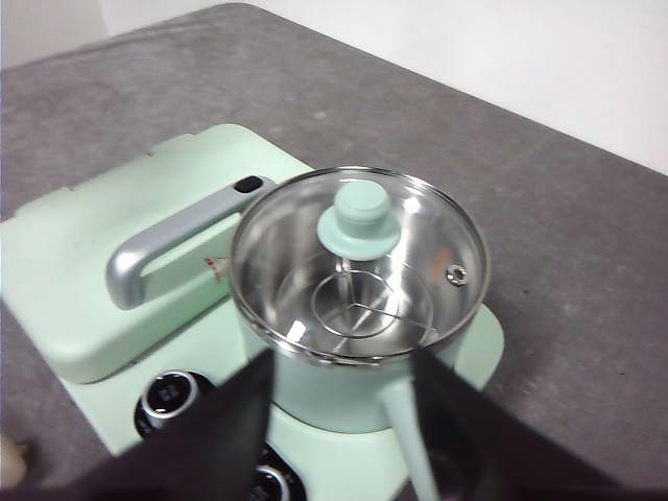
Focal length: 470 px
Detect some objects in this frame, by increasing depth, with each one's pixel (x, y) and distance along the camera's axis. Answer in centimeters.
1. mint green breakfast machine: [126, 280]; 30.5 cm
2. green pot with lid: [343, 272]; 31.9 cm
3. beige object: [13, 464]; 32.5 cm

